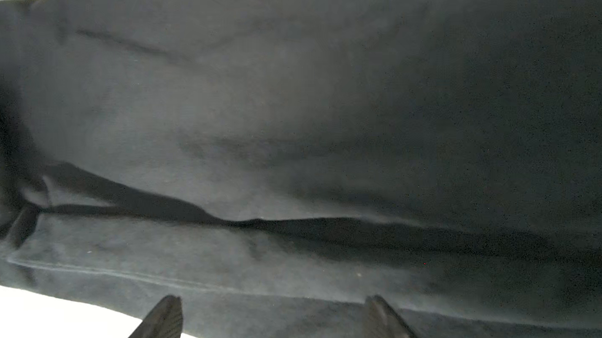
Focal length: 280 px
The approach depth from the fingertips to the black cloth at x=381, y=100 is about 7.4 cm.
In the wrist camera view, aligning the jaws with the black cloth at x=381, y=100 takes a move of 5.5 cm to the right and 4.4 cm up.
